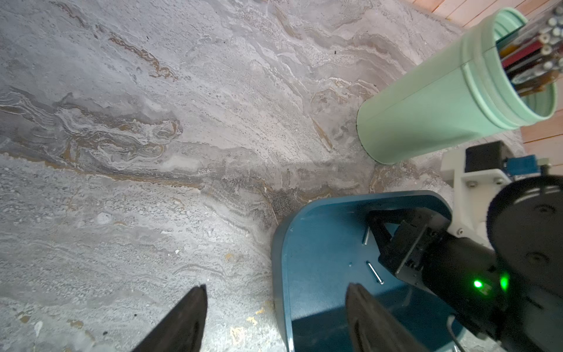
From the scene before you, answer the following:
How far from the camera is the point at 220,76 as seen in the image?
0.23m

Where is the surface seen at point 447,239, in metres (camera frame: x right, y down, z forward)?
(0.149, 0.049, 0.171)

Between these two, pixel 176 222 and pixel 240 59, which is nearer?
pixel 176 222

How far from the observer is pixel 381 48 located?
339 mm

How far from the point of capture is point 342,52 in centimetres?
30.6

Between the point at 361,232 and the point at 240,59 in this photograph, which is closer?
the point at 240,59

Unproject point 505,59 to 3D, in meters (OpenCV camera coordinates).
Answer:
(0.180, -0.089, 0.156)

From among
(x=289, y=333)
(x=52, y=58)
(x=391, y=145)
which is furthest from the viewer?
(x=391, y=145)

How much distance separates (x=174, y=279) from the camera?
0.19 metres

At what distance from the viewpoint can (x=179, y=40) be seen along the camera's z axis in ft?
0.73

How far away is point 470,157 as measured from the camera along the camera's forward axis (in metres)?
0.18

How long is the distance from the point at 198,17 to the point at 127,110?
0.437 ft

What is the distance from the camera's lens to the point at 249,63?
9.81 inches

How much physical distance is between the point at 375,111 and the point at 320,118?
71 mm

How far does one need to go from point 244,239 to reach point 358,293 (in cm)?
15.0

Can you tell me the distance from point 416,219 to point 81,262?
0.971 ft

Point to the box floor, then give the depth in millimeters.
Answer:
[316, 244], 242 millimeters

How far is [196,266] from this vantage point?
7.84 inches
